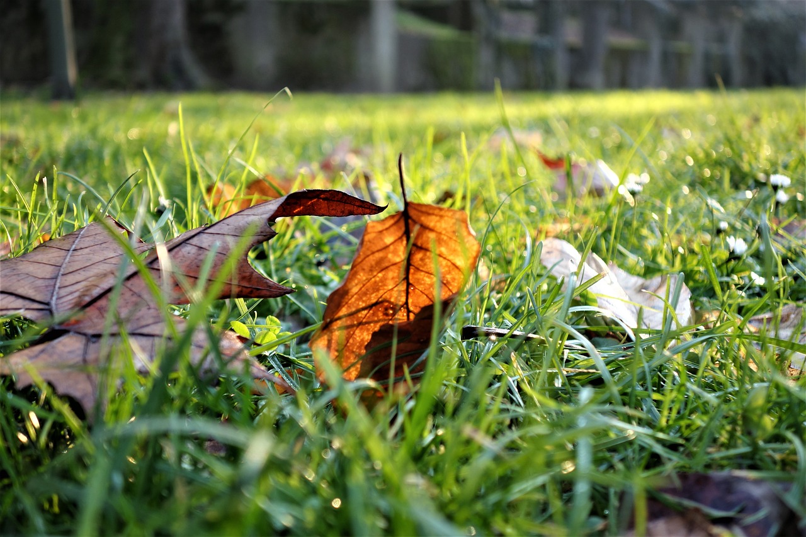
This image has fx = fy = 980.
In this picture, how far from the camera is the decaying leaf fragment seen at (396,289)?
39.1 cm
Say the depth of the pale beige leaf seen at (619,287).
46.0 cm
